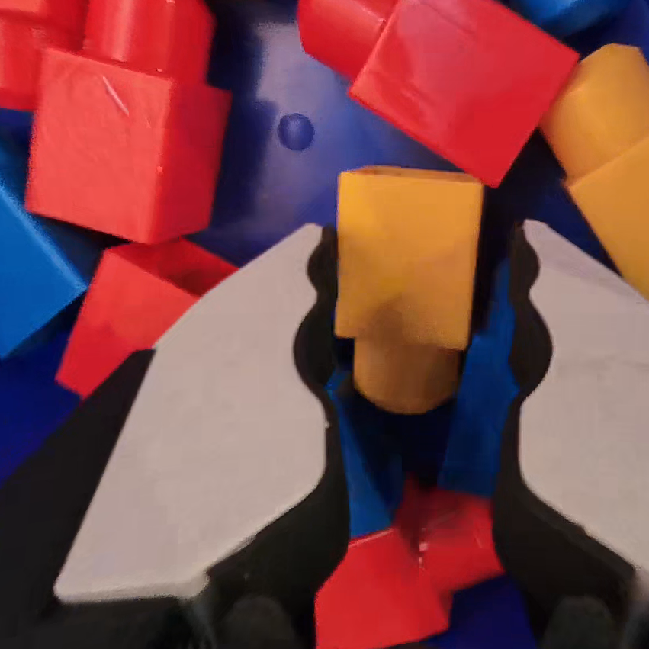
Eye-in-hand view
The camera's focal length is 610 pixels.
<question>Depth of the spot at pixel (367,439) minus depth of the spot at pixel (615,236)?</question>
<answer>About 3.8 cm</answer>
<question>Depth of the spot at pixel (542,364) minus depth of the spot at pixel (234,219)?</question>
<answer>About -8.6 cm</answer>
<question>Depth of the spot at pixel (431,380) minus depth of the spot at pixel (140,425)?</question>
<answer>About 5.5 cm</answer>
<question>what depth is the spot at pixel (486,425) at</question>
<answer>About 14.0 cm</answer>
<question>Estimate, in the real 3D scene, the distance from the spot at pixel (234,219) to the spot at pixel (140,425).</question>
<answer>About 10.0 cm</answer>
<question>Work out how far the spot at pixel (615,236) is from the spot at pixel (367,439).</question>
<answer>About 7.8 cm</answer>
